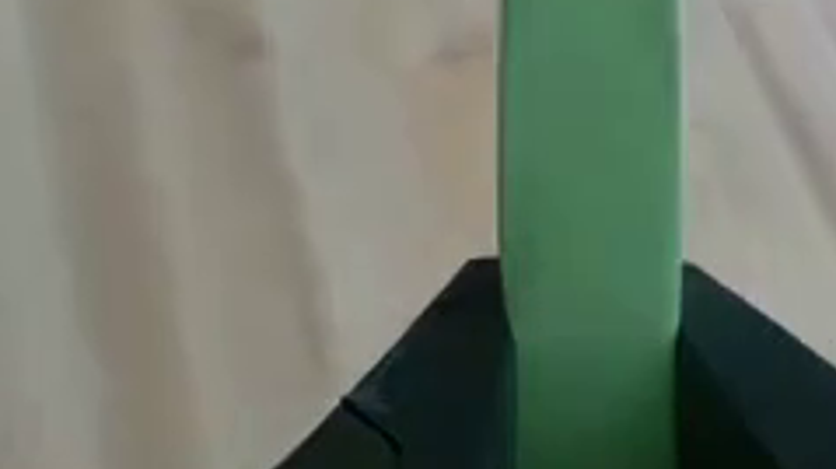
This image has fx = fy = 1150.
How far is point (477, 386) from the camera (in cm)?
7.8
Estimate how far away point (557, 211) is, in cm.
9.4
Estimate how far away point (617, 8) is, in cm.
9.9
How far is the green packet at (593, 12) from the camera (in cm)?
9.9
